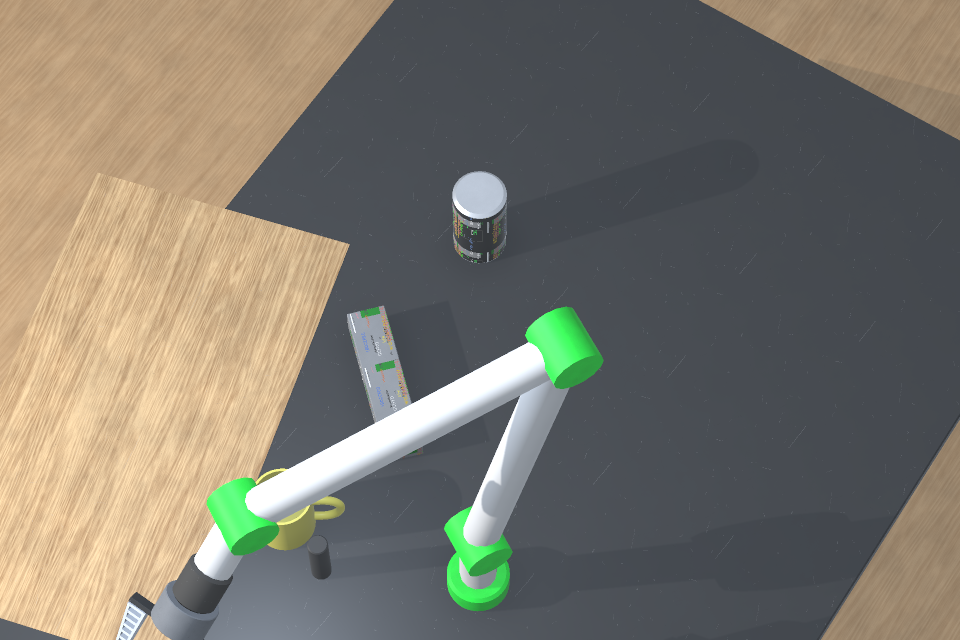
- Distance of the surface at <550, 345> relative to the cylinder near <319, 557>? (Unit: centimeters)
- 54 centimeters.
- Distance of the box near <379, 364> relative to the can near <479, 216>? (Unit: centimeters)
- 22 centimeters.
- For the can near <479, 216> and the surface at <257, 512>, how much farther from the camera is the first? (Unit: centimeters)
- 45 centimeters.
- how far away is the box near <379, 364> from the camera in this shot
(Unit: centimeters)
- 303 centimeters.
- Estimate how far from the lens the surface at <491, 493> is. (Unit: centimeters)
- 270 centimeters.
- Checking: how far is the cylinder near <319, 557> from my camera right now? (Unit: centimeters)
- 288 centimeters.
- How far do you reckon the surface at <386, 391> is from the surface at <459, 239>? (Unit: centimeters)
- 22 centimeters.
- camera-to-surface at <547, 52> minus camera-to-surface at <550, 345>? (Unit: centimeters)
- 81 centimeters.
